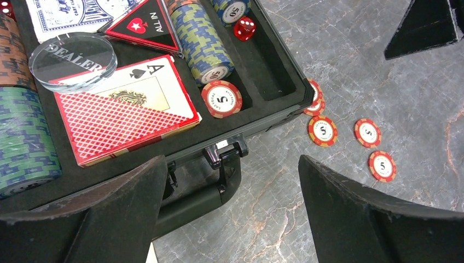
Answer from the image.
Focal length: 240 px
Operator: Find the true width of the red die near (245, 26).
Robot: 0.023 m
